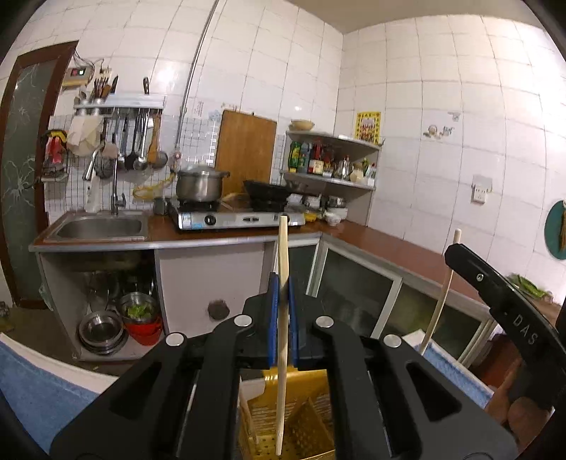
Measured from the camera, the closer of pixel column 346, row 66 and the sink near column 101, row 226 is the sink near column 101, row 226.
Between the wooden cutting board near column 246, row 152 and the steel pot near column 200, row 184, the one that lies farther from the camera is the wooden cutting board.
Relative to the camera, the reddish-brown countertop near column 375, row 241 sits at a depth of 126 centimetres.
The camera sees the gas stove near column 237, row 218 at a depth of 102 centimetres.
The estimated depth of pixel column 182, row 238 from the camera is 83 centimetres.
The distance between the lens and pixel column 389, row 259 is 96 centimetres.
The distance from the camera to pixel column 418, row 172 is 129 centimetres.
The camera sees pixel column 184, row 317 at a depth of 97 centimetres.
